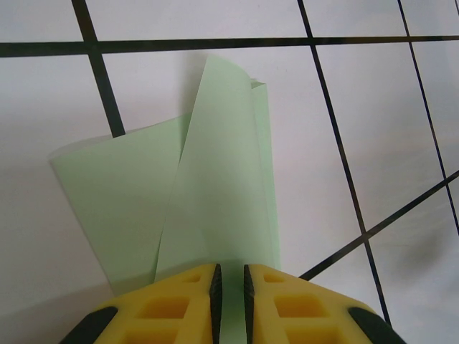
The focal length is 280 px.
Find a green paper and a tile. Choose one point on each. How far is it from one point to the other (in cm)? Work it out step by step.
Green paper: at (217, 218), depth ≈ 9.9 cm
Tile: at (371, 80), depth ≈ 16.0 cm
Gap in the image plane ≈ 10.9 cm
Depth gap = 16.0 - 9.9 = 6.1 cm
Distance = sqrt(gap in the image plane^2 + depth gap^2) = sqrt(10.9^2 + 6.1^2) = 12.5 cm
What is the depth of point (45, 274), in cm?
7.3
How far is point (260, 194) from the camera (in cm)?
10.9
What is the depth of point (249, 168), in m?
0.107
